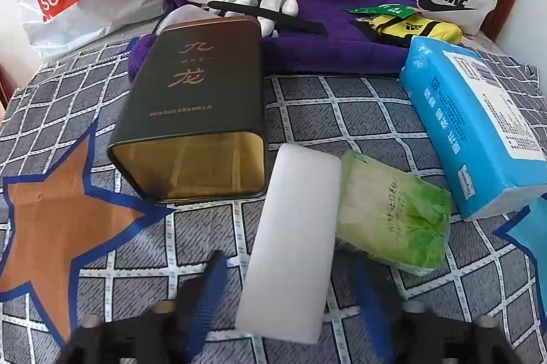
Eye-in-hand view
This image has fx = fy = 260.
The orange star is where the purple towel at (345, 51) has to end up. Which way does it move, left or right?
Left
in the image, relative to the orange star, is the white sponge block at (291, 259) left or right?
Right
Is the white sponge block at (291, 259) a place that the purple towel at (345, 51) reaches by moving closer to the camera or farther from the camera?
Closer
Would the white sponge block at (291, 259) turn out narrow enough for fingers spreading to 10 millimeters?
No
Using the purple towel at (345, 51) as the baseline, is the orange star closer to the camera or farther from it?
Closer
